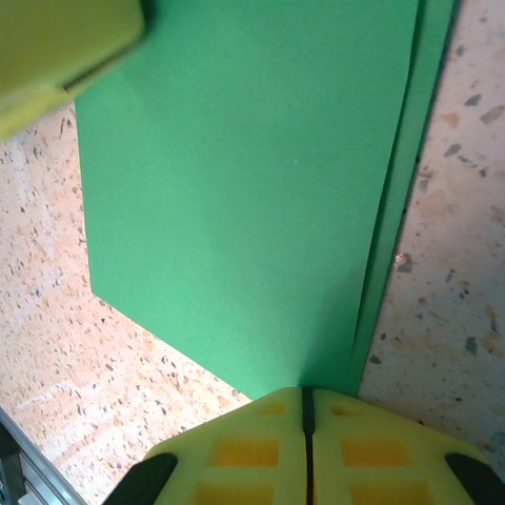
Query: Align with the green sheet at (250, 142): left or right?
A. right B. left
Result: B
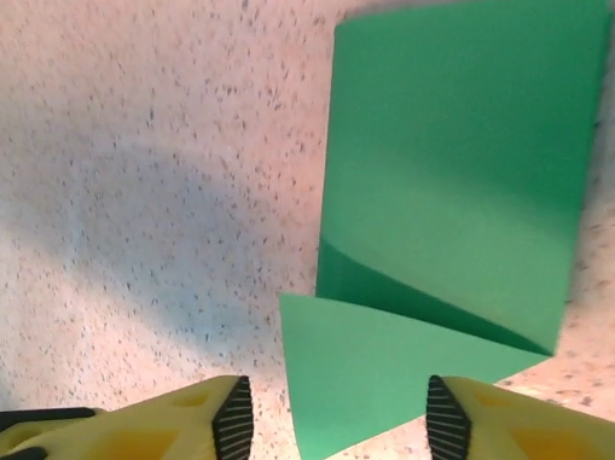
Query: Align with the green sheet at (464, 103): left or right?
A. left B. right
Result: B
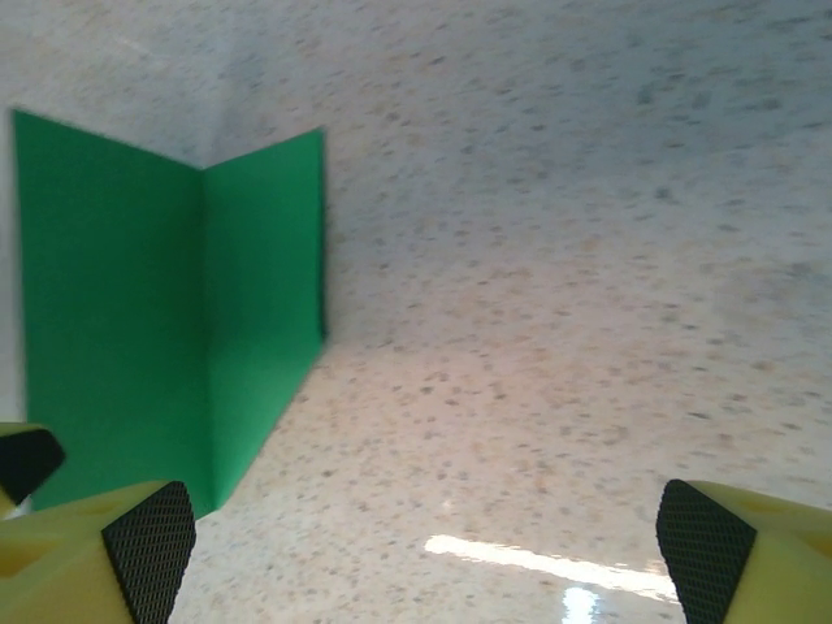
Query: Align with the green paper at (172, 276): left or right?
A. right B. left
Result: B
